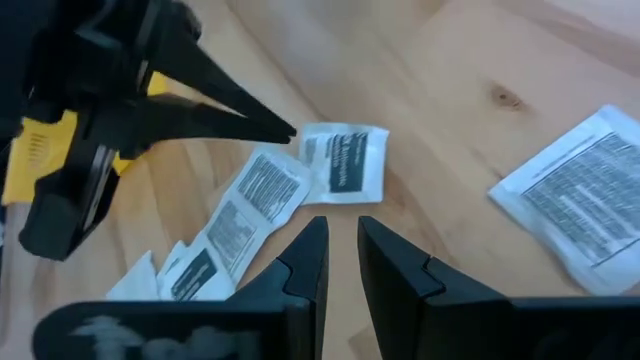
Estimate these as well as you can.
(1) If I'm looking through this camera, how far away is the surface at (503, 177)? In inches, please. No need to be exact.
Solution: approximately 6in
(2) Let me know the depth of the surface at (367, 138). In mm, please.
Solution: approximately 176mm
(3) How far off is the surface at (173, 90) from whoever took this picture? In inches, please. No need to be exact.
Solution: approximately 12in
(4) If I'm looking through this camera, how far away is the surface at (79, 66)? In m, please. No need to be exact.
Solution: approximately 0.12m
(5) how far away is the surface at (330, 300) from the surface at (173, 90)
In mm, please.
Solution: approximately 239mm
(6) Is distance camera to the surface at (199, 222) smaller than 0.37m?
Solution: yep
